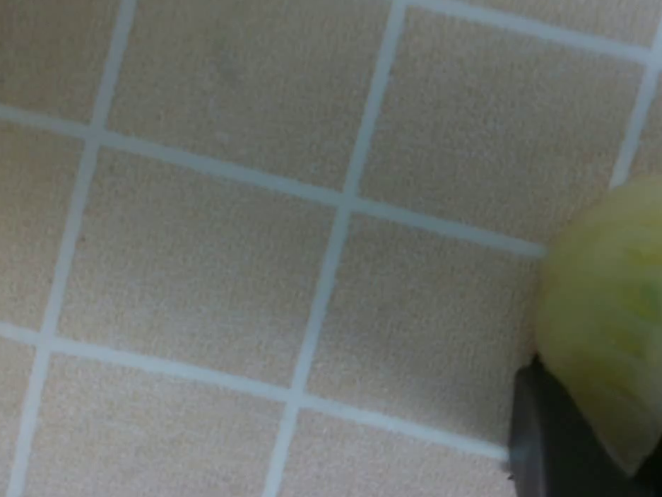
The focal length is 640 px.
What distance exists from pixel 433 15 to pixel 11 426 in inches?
4.71

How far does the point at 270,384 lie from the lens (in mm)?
131

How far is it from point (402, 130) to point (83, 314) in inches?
2.95

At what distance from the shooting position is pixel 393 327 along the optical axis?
0.428 feet

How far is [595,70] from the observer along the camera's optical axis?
12.7cm

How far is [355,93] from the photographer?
128mm

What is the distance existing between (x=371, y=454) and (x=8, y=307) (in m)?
0.081

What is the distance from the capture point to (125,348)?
131 mm

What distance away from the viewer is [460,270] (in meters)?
0.130

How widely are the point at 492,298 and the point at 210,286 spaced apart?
57 millimetres

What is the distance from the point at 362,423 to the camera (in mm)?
132

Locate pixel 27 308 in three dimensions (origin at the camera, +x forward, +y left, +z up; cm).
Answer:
(13.1, 6.2, -1.2)

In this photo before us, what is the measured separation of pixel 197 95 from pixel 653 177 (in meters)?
0.089

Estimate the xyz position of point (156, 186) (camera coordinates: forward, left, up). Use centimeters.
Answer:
(12.9, 3.5, 1.2)

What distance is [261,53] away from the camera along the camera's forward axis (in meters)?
0.127

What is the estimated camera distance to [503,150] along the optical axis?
128mm

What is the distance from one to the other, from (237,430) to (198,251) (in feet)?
0.124

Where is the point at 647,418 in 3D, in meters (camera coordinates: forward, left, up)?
(0.109, -0.054, -0.029)
